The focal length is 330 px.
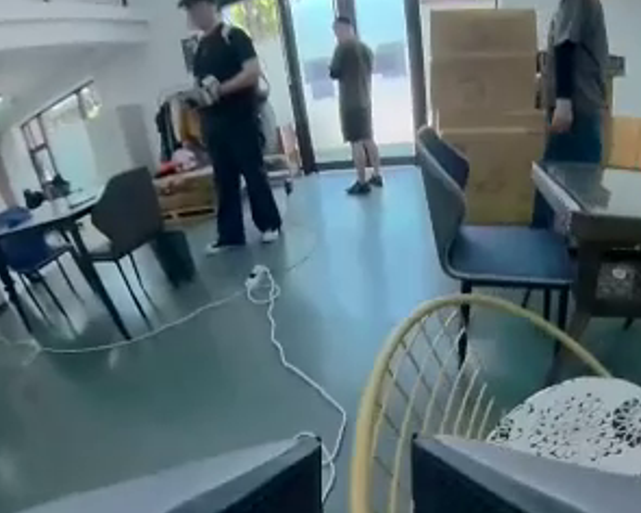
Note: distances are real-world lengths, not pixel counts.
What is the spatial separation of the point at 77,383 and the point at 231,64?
2045 millimetres

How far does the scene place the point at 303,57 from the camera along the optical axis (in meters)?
3.950

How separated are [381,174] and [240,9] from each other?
9.586ft

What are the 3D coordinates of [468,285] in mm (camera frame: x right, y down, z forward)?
(445, 85, 928)

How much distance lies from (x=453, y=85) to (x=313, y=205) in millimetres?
1632

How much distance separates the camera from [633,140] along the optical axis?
8.044ft

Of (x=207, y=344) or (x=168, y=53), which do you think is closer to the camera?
(x=207, y=344)

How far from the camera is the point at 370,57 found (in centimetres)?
298.1

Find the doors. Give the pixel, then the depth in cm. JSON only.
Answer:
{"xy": [387, 53], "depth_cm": 361.2}

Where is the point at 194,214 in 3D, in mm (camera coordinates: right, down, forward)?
(-1428, -488, 3676)

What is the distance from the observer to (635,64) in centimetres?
238.8

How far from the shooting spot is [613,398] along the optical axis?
1.150 feet

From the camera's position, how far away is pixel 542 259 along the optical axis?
90.4 cm

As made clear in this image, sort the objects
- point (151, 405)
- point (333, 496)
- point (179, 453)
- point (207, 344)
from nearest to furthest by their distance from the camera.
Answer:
point (333, 496) < point (179, 453) < point (151, 405) < point (207, 344)

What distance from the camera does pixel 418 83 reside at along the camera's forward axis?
11.887 ft

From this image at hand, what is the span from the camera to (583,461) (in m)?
0.318

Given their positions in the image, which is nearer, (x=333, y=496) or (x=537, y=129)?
(x=333, y=496)

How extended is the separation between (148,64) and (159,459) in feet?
16.652
